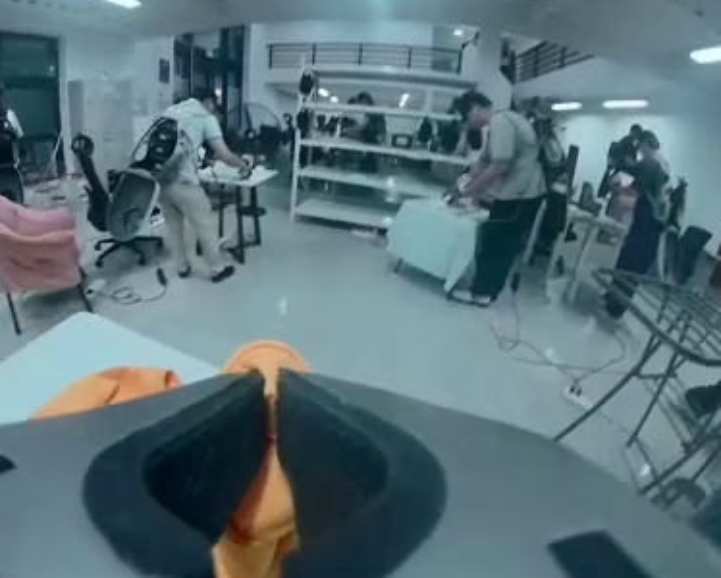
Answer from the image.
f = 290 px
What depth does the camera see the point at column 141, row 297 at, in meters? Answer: 1.66 m
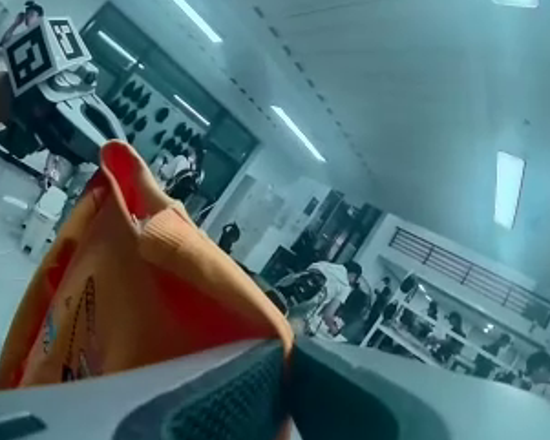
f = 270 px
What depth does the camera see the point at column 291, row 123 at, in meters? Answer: 3.26 m
